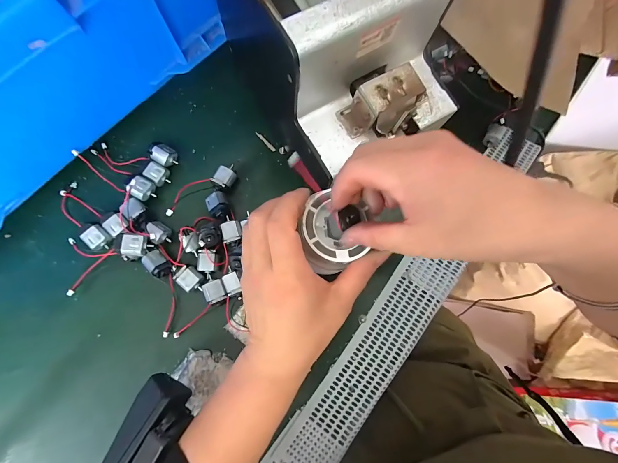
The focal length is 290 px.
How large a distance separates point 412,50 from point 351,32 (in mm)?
91

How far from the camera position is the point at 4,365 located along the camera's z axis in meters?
0.259

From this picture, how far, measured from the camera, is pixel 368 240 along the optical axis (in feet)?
0.601

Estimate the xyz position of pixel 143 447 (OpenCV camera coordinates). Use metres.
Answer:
(-0.108, 0.140, 0.190)

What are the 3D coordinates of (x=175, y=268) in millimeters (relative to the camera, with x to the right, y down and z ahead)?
(-122, 34, 265)

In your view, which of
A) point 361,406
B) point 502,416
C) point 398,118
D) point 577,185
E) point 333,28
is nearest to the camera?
point 333,28

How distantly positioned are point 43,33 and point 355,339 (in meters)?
0.316

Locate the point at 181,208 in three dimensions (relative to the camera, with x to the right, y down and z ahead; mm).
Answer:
(-127, -23, 291)

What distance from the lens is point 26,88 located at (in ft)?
0.700

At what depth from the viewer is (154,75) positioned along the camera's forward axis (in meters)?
0.273

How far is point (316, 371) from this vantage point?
0.267 meters

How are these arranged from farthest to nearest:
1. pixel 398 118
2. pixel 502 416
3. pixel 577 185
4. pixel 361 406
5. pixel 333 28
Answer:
pixel 577 185, pixel 502 416, pixel 361 406, pixel 398 118, pixel 333 28

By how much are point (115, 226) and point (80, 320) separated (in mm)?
91

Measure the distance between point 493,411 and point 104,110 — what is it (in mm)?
474

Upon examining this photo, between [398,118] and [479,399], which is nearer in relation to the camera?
[398,118]

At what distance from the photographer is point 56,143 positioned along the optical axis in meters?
0.253

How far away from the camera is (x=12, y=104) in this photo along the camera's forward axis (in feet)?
0.699

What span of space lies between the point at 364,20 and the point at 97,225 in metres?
0.270

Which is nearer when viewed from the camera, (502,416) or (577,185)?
(502,416)

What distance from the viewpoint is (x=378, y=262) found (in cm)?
20.7

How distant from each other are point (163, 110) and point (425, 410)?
1.332 feet

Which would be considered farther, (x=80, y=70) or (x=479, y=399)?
(x=479, y=399)

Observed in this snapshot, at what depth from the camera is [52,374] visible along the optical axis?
0.858ft
